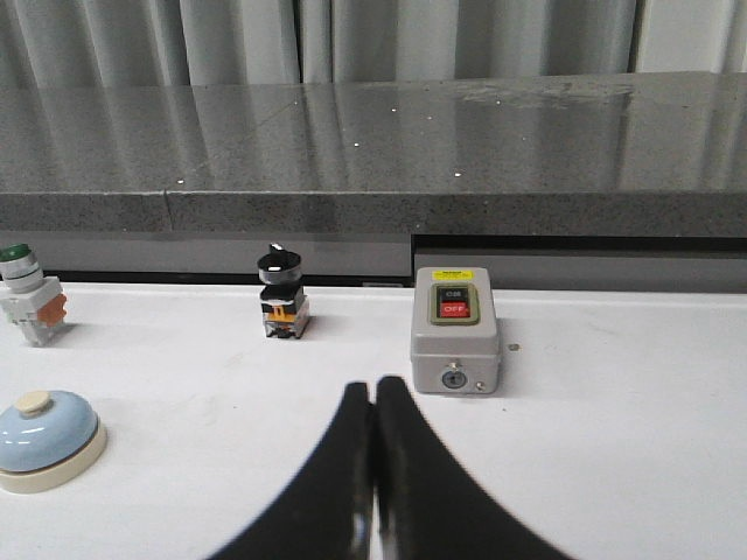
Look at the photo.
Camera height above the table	259 mm
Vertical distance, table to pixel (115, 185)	96 mm
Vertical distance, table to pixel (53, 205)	83 mm
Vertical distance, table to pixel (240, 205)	83 mm
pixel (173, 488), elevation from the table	0 mm
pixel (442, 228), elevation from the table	62 mm
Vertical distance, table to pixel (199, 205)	83 mm
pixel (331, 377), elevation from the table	0 mm
